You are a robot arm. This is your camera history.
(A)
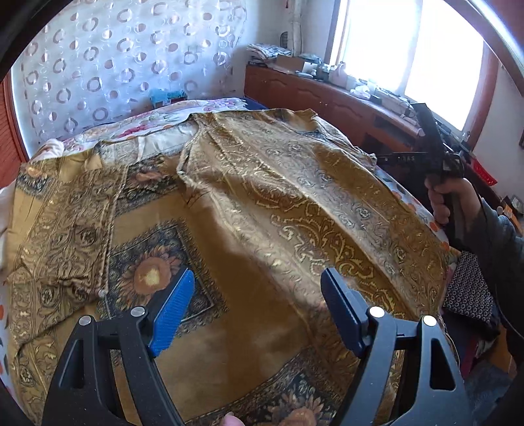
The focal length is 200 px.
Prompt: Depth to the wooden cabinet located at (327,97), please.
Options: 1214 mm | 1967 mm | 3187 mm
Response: 1214 mm

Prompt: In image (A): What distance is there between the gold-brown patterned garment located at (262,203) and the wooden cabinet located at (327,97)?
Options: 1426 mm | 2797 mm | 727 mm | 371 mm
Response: 1426 mm

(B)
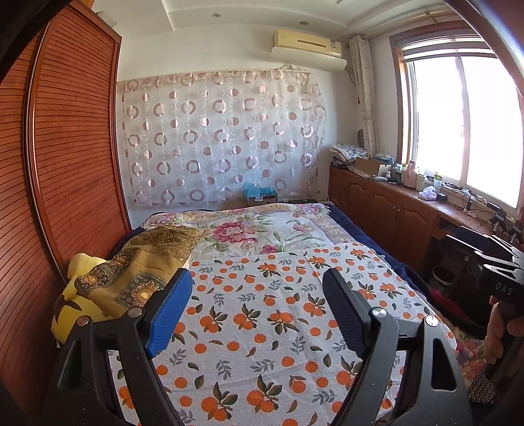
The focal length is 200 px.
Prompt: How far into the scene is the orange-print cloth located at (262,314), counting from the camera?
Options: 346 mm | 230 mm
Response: 346 mm

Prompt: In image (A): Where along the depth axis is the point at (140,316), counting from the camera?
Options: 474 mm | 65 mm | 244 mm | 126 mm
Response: 65 mm

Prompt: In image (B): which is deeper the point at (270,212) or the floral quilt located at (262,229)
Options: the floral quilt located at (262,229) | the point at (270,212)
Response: the point at (270,212)

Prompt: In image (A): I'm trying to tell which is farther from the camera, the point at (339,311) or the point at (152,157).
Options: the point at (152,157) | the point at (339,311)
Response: the point at (152,157)

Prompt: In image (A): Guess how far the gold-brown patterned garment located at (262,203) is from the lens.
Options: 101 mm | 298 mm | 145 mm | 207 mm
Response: 207 mm

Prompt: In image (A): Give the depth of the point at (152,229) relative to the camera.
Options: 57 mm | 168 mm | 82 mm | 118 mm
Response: 168 mm

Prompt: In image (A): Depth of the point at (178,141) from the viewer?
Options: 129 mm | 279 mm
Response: 279 mm

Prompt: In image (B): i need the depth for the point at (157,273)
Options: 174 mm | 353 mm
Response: 353 mm

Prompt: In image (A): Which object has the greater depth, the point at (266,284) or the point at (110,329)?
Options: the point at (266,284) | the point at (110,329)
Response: the point at (266,284)

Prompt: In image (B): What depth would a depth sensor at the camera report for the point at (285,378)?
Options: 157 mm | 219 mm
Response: 219 mm

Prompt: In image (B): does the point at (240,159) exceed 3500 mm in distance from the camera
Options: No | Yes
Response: No

